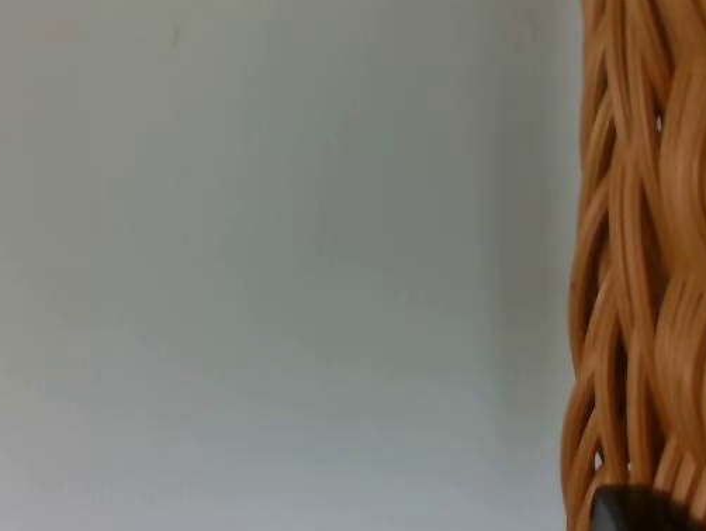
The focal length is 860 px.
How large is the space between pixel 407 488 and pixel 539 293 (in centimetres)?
9.3

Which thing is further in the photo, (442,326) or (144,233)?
(442,326)

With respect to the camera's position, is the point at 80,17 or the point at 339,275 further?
the point at 339,275

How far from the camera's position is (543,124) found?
0.343 meters

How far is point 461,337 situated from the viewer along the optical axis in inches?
13.14

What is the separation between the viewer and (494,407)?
0.339m

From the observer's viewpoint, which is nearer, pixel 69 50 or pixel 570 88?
pixel 69 50

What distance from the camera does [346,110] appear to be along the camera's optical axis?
1.034 ft

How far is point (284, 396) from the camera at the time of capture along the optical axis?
0.310 m

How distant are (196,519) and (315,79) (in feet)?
0.528

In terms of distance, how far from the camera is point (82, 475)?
0.940 ft

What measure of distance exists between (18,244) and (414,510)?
0.173m

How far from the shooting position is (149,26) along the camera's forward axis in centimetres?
29.1

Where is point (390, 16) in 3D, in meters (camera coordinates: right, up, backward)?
(0.013, 0.090, -0.320)

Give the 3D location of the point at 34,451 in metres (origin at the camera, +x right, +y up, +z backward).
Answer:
(-0.105, -0.061, -0.281)

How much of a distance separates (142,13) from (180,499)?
165 millimetres

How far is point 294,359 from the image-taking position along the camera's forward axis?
0.311 metres

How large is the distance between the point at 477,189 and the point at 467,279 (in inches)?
1.37

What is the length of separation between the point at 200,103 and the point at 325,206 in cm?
5.6

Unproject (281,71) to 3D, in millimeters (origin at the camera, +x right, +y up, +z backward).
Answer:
(-25, 68, -307)

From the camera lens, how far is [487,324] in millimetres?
337
